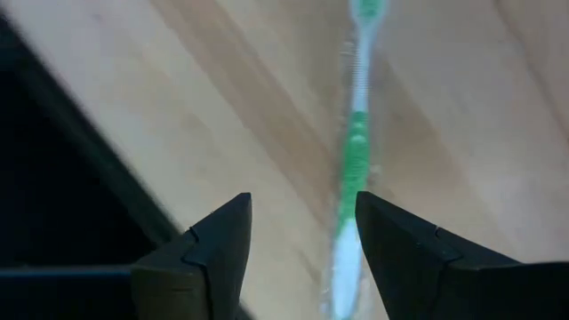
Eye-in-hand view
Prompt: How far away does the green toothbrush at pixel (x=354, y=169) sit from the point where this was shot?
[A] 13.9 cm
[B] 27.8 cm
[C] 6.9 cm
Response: A

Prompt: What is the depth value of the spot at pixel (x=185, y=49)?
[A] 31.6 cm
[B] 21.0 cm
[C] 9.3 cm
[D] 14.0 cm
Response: D

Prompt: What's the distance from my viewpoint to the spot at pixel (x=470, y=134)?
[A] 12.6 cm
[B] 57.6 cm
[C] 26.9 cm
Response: A

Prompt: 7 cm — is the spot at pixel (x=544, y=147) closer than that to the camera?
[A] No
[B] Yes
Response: A

